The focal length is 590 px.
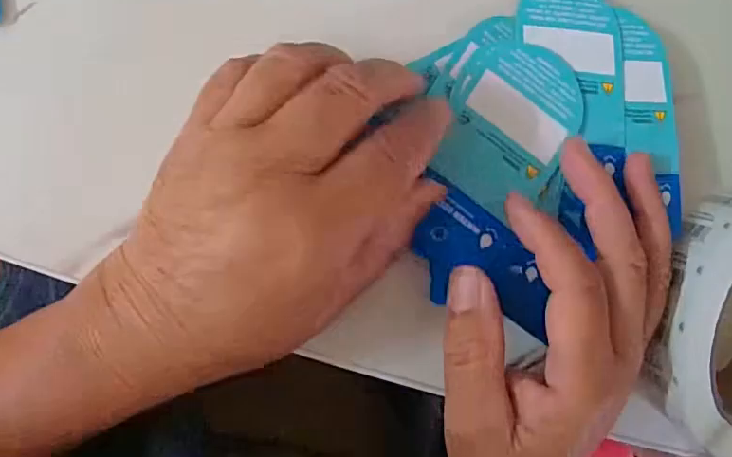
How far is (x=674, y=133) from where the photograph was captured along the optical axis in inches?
8.80

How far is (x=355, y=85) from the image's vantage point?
17.9 centimetres

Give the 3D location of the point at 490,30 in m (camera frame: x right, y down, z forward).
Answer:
(0.054, -0.079, 0.226)

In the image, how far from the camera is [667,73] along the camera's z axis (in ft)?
0.729

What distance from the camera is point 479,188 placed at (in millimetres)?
227

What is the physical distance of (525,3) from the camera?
226 mm

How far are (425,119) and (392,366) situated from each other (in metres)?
0.100

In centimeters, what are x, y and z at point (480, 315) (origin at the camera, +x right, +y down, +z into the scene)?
(4.1, 3.0, 20.1)

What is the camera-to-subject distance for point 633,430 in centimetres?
26.7

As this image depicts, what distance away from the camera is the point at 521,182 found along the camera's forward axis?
227mm

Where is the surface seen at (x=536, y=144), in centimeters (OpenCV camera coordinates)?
(7.0, -3.3, 22.7)

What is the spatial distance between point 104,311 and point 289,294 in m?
0.067

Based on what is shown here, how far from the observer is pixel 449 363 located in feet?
0.672

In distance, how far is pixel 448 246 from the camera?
0.751ft
